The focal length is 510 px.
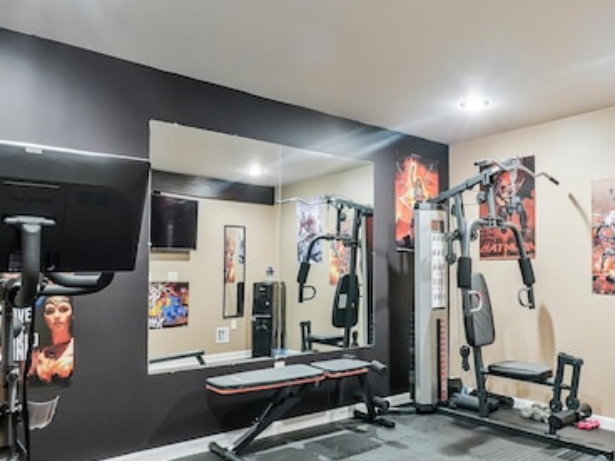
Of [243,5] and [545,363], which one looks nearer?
[243,5]

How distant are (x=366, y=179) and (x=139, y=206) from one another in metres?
3.11

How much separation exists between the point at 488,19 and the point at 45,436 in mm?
3140

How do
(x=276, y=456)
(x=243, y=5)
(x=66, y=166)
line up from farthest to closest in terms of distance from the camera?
(x=276, y=456) → (x=243, y=5) → (x=66, y=166)

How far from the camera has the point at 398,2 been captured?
245 centimetres

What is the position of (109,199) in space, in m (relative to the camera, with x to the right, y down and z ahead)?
(-0.49, -0.07, 1.37)

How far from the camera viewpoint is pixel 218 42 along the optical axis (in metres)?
2.96

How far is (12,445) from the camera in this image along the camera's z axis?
4.63 ft

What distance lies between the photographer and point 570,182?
382 cm

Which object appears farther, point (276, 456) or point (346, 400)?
point (346, 400)

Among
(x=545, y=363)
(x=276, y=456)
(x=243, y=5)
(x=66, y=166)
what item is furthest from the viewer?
(x=545, y=363)

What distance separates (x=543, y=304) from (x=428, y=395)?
3.94 ft

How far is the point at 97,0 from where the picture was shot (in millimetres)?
2593

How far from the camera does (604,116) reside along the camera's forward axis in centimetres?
366

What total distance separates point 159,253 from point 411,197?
7.54 ft

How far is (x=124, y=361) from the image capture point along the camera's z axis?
3.09m

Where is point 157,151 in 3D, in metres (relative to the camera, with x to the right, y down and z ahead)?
(-0.90, -0.48, 3.36)

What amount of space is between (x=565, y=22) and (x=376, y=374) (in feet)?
9.62

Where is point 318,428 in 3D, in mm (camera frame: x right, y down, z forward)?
(86, 1465, 3671)

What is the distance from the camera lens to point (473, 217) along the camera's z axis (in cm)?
454

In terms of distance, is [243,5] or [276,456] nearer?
[243,5]

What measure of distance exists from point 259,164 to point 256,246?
587mm

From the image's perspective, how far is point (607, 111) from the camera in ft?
12.0
